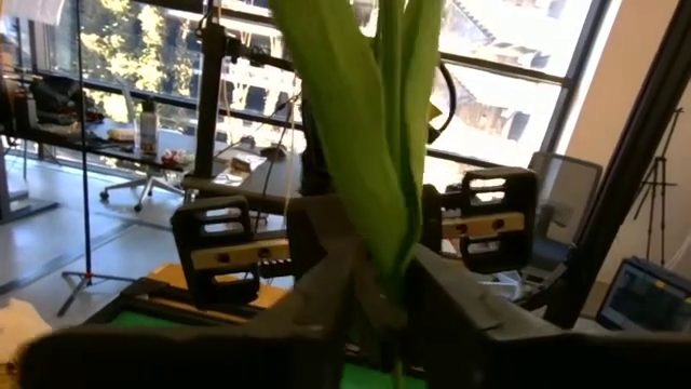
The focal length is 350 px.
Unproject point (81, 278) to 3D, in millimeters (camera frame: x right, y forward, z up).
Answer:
(-1580, 2046, -476)

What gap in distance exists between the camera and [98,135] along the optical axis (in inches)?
77.82

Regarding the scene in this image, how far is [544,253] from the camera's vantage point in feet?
7.816

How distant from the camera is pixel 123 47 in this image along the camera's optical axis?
3.085m

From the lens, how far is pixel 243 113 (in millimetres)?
3373

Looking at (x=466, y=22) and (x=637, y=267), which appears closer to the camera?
(x=637, y=267)

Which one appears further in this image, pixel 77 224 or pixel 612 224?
pixel 77 224

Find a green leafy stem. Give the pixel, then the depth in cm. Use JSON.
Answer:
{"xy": [389, 254], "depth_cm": 9.7}

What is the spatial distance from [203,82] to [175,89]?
2.679 m

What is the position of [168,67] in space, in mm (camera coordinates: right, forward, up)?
(-1625, 3137, 1175)

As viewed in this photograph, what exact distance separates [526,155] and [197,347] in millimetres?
3824

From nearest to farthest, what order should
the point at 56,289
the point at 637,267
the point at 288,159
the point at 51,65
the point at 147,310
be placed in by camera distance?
the point at 147,310
the point at 288,159
the point at 56,289
the point at 637,267
the point at 51,65

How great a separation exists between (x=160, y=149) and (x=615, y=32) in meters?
3.498

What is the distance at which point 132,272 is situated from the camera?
7.158 feet

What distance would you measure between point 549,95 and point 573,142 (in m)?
0.545

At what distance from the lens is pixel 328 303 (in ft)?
0.230

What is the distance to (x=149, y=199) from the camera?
10.502 feet

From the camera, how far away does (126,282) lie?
6.843ft
